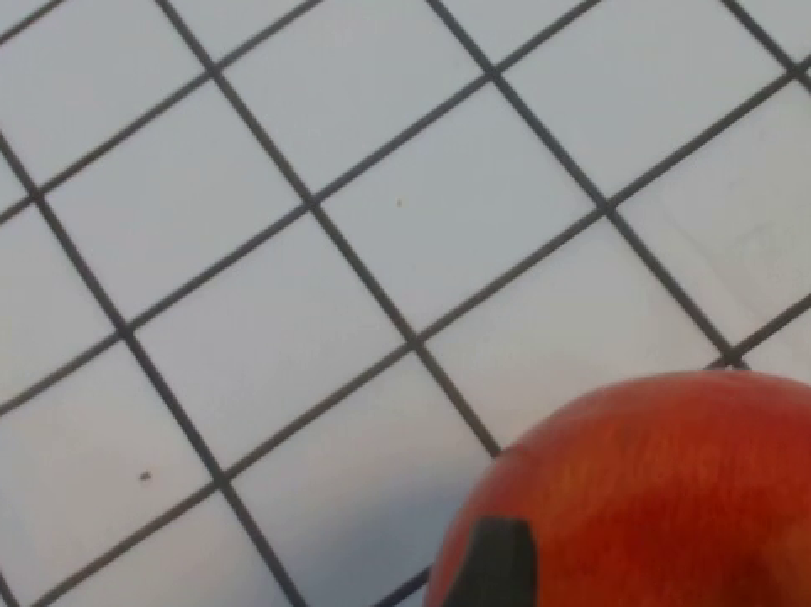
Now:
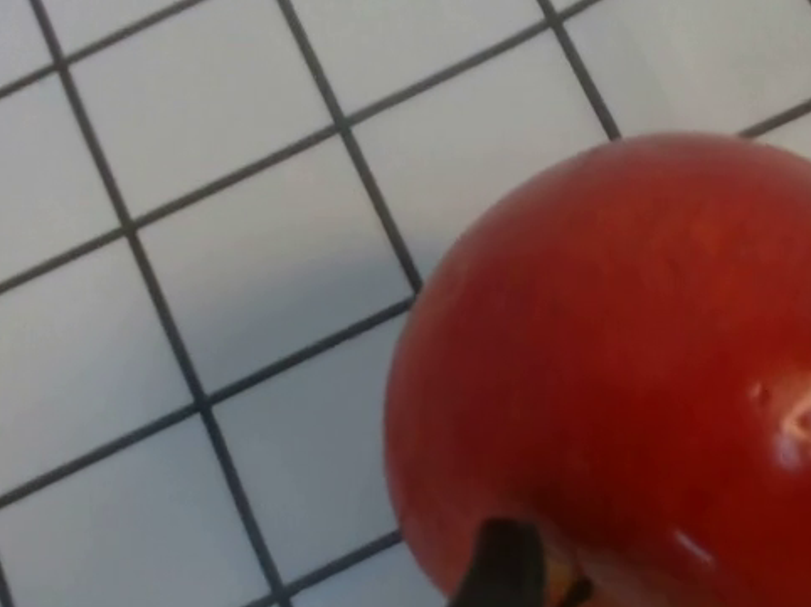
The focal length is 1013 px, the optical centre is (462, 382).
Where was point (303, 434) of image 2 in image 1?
out of view
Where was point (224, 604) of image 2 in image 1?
out of view
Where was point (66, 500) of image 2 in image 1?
out of view
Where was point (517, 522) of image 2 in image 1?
moved
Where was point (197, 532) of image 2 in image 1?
out of view
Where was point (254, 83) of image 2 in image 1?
out of view
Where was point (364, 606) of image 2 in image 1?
out of view
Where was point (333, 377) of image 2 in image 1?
out of view
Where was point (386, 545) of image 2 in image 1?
out of view
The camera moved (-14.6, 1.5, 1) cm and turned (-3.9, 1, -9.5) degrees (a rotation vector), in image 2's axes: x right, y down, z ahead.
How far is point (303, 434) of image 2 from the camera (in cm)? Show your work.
In image 1: out of view, so can't triangulate
Depth by eye: about 20.6 cm
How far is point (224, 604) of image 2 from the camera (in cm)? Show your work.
In image 1: out of view, so can't triangulate
Depth by eye: about 20.1 cm
